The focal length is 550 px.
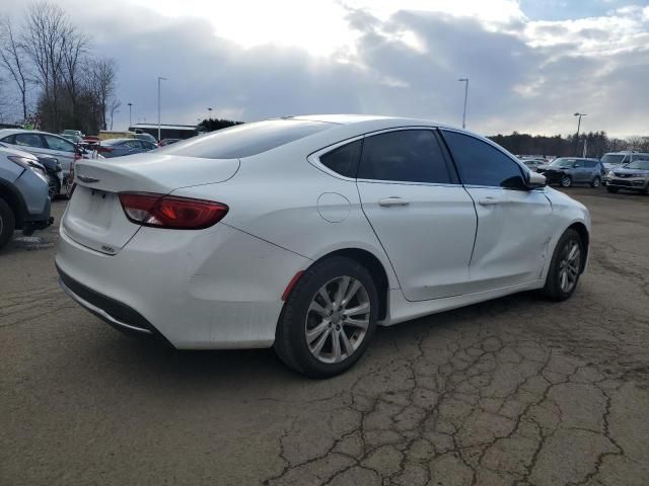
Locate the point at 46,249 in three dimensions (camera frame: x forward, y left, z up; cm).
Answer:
(677, 344, -8)

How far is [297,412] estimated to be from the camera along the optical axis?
291cm

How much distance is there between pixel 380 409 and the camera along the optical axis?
298cm

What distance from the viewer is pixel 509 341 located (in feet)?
13.4

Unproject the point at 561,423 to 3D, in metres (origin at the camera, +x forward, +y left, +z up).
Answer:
(2.89, -1.25, -0.95)

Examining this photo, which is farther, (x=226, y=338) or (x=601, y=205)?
(x=601, y=205)

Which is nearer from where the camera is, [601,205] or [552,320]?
[552,320]

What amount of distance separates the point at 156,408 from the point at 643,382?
2.93 m

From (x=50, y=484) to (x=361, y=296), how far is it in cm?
187

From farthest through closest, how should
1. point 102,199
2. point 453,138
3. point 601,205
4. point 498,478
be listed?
point 601,205
point 453,138
point 102,199
point 498,478

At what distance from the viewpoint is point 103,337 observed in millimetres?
3805

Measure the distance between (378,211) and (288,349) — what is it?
101 centimetres

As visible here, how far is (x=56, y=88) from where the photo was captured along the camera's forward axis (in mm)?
45281

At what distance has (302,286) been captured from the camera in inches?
118

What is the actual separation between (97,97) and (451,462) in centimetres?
5975

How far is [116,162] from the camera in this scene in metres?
3.17

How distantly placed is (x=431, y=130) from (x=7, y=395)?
3202 mm

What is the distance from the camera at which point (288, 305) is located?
9.81 feet

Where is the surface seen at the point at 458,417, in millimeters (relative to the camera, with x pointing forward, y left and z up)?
(2924, -717, -933)

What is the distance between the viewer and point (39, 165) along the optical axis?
23.4ft

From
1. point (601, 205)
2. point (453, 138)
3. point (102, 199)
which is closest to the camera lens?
point (102, 199)

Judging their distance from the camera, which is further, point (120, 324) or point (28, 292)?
point (28, 292)

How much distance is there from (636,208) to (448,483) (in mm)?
18183
